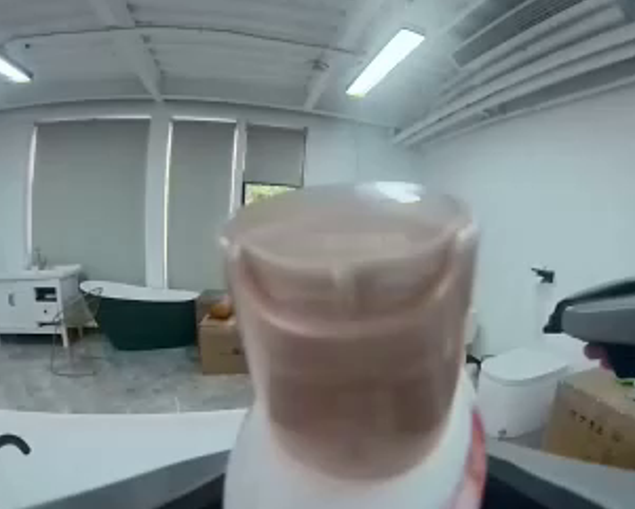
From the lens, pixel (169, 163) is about 3.8 m away.
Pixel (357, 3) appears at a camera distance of 1.9 m.
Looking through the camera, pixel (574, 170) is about 2.0 m away.
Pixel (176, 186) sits 3.8 m from the camera.
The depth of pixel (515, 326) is 2.5 m.
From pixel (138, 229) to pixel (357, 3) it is 3.3 m.
